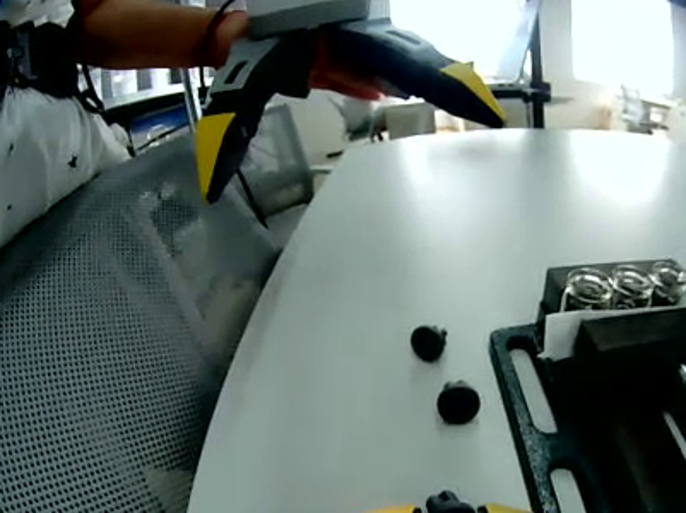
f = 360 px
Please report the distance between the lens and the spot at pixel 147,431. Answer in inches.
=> 7.3 inches
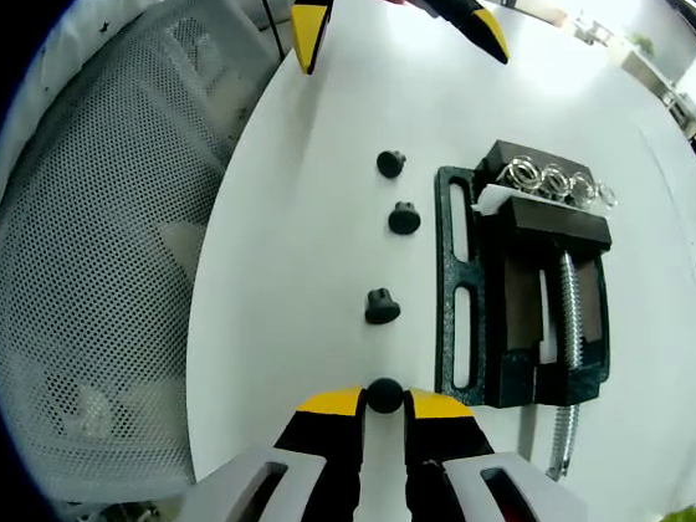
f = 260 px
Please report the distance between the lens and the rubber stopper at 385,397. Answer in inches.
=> 4.7 inches
